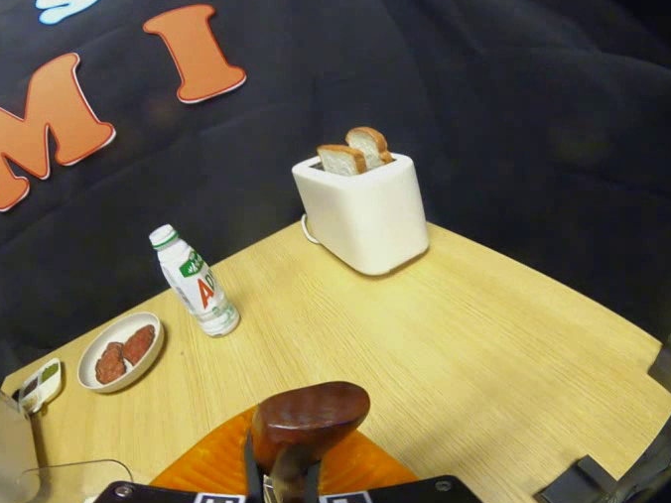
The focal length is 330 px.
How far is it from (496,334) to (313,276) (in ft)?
1.025

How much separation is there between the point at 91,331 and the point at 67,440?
376mm

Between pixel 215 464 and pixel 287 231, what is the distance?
0.674m

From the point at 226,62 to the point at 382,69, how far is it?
415mm

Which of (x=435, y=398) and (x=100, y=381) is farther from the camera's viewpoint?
(x=100, y=381)

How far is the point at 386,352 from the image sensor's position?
33.6cm

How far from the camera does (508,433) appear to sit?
203 millimetres

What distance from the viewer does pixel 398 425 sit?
0.249 metres

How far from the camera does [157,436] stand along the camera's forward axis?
0.285m

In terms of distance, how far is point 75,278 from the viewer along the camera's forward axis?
598 millimetres

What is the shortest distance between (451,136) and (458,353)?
71.7 cm

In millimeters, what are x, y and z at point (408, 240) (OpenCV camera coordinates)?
(103, -18, 438)

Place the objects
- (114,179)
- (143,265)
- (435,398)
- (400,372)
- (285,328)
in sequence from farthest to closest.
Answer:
(143,265) → (114,179) → (285,328) → (400,372) → (435,398)

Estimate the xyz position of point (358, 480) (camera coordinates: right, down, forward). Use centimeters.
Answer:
(1.1, 7.8, 7.3)

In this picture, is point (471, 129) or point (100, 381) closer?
point (100, 381)

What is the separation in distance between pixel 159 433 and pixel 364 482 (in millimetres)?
358

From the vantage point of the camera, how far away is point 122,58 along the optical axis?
0.464 m

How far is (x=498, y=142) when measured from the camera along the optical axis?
69.9 cm

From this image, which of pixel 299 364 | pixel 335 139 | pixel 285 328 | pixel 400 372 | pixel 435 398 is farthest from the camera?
pixel 335 139

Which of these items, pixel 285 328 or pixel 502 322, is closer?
pixel 502 322

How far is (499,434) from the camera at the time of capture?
8.10 inches

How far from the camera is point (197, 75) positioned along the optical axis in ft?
1.872

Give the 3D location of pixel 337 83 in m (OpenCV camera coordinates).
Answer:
(0.026, -0.486, 0.715)
